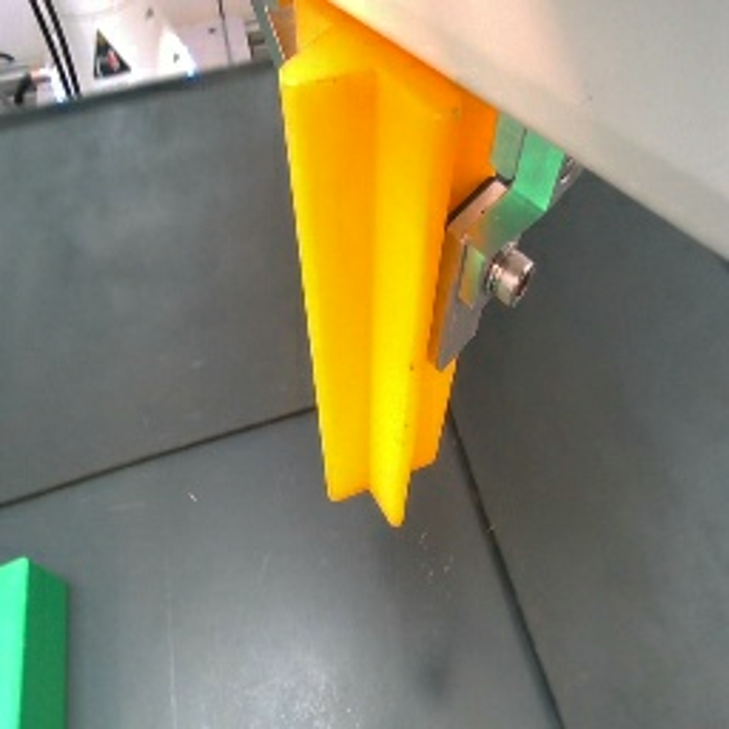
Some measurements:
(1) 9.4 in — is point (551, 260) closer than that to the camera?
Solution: no
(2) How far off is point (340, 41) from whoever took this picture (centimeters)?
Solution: 9.9
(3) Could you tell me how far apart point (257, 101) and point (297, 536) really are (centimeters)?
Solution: 25.9
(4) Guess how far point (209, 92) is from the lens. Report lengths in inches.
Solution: 13.4
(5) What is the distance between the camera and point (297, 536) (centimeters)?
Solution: 35.5
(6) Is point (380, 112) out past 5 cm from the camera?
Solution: yes
